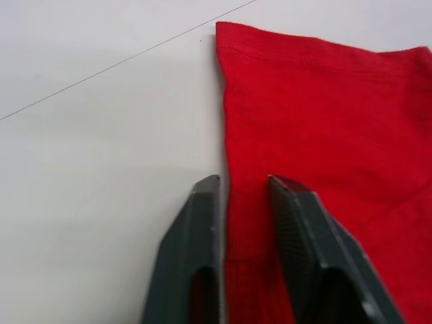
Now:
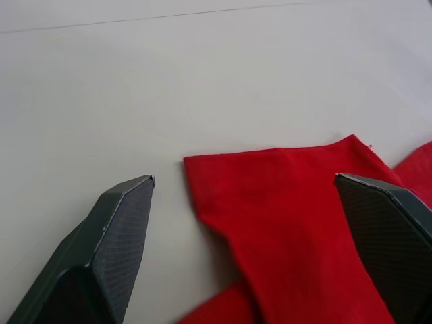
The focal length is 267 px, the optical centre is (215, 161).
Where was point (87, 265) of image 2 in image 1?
on the gripper
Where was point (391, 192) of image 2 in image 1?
on the gripper
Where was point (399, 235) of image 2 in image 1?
on the gripper
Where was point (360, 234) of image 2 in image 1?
on the gripper
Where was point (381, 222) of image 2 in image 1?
on the gripper
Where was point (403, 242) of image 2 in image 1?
on the gripper
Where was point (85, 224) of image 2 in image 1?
on the gripper
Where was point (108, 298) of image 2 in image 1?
on the gripper
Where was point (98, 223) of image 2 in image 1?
on the gripper
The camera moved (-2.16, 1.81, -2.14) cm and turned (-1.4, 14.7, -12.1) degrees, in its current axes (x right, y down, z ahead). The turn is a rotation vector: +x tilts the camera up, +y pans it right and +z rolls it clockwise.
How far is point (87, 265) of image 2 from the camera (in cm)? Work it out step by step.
In image 1: it moves with the camera, so can't triangulate
Depth by eye ≈ 5.5 cm
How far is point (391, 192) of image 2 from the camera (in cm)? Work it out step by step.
In image 1: it moves with the camera, so can't triangulate
Depth by eye ≈ 7.0 cm
